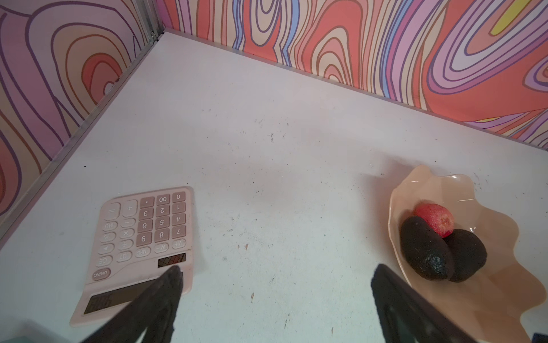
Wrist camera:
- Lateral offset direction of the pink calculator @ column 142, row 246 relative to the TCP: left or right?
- That's left.
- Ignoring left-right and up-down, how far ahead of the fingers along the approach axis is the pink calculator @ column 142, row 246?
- Around 0.124 meters to go.
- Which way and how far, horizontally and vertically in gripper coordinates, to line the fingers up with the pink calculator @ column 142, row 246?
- Shift 0.175 meters to the left and 0.112 meters down.
